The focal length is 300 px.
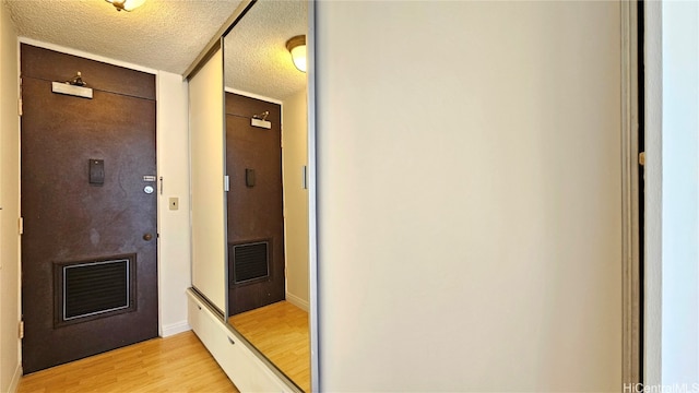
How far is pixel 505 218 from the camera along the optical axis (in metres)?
0.72

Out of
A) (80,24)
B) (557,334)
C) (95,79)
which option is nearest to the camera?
(557,334)

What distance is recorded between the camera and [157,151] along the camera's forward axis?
110 inches

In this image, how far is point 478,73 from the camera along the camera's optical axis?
0.77 metres

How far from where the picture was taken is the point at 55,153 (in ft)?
7.67

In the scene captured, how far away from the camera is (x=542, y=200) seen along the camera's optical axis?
66 centimetres

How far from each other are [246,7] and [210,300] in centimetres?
217

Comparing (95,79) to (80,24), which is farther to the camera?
(95,79)

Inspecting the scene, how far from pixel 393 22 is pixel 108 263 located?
2895mm

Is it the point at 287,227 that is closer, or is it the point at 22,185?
the point at 287,227

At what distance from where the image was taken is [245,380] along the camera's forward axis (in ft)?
6.06

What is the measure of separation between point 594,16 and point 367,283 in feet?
3.05

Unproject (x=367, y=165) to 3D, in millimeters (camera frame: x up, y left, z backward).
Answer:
(111, -64, -1082)

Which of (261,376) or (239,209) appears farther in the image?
(239,209)

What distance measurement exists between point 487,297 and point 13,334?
2942 millimetres

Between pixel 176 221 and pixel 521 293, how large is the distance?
298 cm

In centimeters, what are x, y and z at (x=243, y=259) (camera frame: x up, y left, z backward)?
(-44, 74, -210)

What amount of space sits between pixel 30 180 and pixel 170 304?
1446 mm

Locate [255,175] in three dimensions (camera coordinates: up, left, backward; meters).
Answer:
(0.14, 0.62, -2.00)

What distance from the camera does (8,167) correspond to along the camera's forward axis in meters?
1.88

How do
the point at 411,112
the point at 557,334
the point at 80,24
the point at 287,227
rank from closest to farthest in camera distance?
the point at 557,334 < the point at 411,112 < the point at 287,227 < the point at 80,24

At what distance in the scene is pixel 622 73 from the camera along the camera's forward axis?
54 centimetres

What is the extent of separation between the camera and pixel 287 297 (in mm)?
1595
